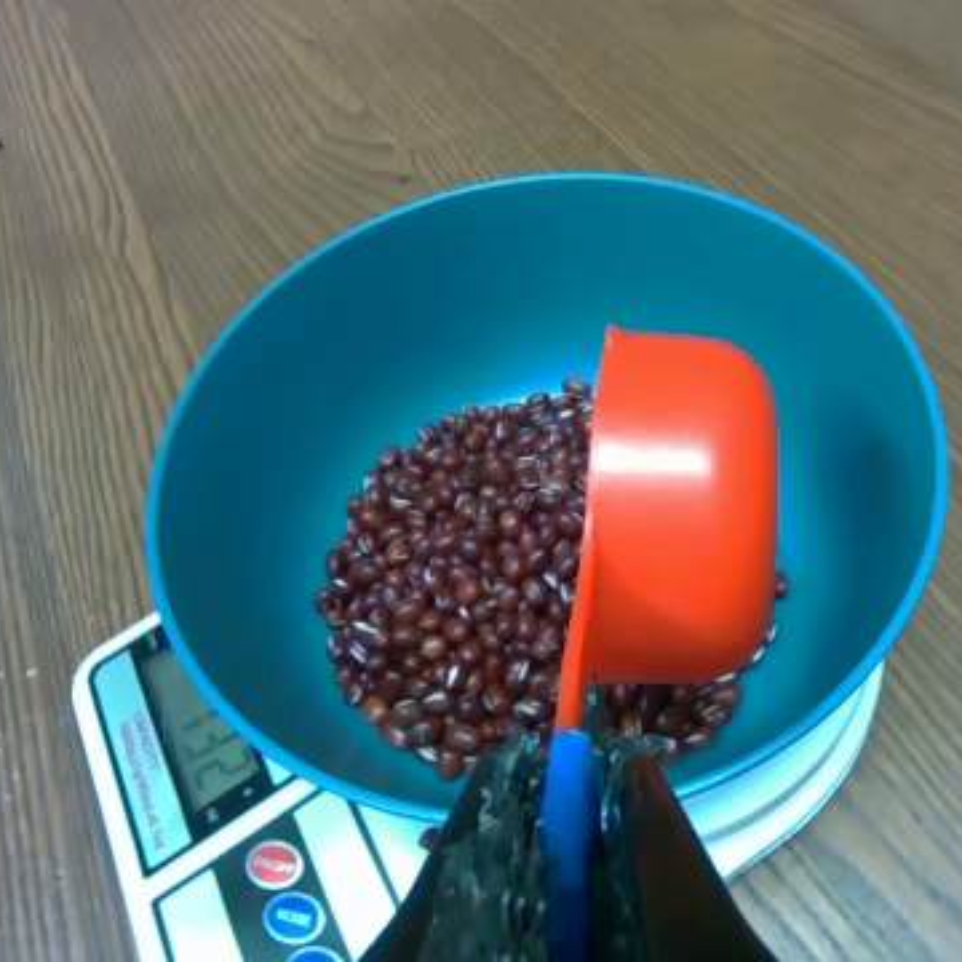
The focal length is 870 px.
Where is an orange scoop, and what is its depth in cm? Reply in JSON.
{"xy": [677, 543], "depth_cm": 13.2}
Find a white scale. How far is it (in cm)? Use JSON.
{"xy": [268, 869], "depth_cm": 21.7}
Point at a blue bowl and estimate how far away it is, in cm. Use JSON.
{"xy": [439, 316], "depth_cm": 24.9}
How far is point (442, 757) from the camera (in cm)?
19.5
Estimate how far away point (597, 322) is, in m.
0.257
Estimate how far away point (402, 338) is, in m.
0.247
